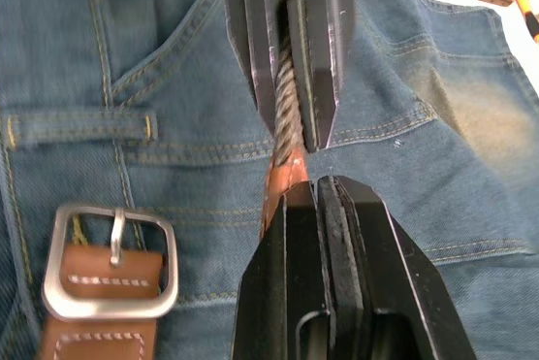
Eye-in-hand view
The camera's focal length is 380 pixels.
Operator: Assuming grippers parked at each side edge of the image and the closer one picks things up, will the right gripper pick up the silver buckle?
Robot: no
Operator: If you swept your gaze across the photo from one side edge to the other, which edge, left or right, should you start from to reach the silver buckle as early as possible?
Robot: left
